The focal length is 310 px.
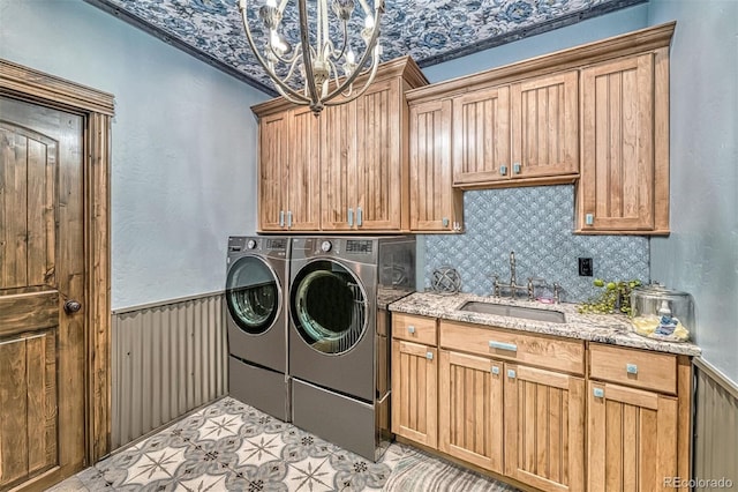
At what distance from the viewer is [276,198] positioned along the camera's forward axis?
9.32 feet

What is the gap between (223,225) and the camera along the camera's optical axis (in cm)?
267

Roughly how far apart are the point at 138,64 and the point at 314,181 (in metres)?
1.38

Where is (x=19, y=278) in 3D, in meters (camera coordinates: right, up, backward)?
(-1.88, -0.18, -1.68)

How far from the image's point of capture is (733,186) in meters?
1.08

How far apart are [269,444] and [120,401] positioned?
1.01 meters

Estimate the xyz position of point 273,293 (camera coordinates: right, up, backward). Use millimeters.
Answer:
(-722, -363, -2379)

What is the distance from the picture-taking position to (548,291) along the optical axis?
2168 millimetres

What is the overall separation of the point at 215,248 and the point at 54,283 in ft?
3.20

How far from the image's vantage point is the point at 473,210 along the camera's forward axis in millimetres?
2396

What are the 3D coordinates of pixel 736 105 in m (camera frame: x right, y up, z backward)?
(1.25, 0.48, -1.06)

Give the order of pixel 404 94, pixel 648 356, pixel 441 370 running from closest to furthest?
pixel 648 356 → pixel 441 370 → pixel 404 94

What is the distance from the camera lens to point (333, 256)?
206cm

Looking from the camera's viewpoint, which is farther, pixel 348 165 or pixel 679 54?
pixel 348 165

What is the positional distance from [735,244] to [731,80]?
0.57 metres

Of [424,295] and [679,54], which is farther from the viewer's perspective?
[424,295]

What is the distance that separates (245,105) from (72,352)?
2.24 m

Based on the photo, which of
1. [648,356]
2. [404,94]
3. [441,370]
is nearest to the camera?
[648,356]

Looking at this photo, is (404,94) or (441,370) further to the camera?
(404,94)

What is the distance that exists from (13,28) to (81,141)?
0.57 metres

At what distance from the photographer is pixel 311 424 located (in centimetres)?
221

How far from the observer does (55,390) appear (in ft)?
5.99

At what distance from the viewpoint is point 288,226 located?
2.77 meters
